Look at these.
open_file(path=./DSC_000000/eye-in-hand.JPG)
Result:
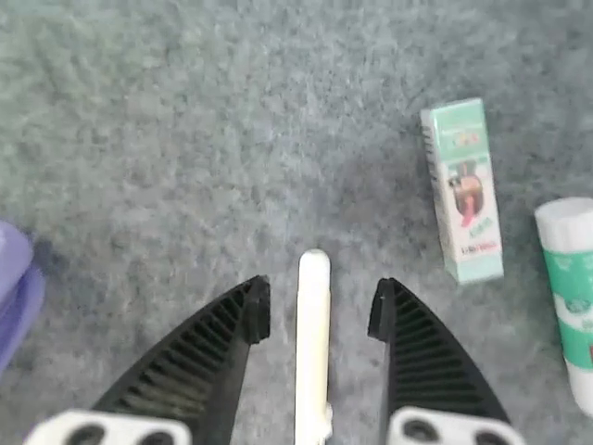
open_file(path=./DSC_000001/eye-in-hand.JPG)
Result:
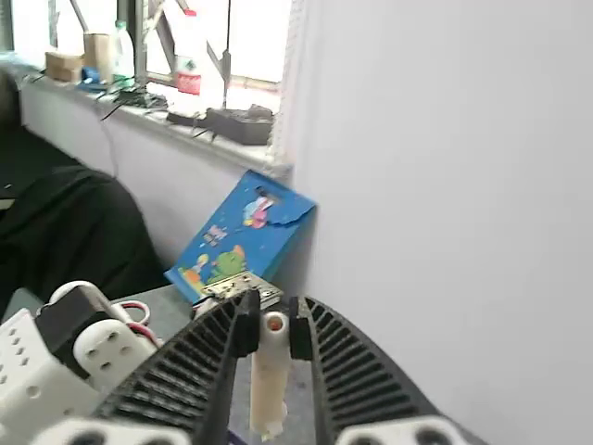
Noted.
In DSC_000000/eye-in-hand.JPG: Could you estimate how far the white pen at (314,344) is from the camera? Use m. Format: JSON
{"estimate_m": 0.160}
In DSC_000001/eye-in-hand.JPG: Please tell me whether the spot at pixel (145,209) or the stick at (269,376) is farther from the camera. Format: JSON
{"estimate": "spot at pixel (145,209)"}
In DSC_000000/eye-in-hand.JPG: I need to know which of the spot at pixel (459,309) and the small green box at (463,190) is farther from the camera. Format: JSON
{"estimate": "spot at pixel (459,309)"}
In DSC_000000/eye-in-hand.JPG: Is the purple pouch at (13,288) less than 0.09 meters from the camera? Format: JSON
{"estimate": false}
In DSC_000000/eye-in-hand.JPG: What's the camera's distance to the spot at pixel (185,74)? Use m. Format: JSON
{"estimate_m": 0.144}
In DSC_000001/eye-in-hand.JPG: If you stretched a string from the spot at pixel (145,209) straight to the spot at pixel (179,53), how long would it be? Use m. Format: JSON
{"estimate_m": 0.436}
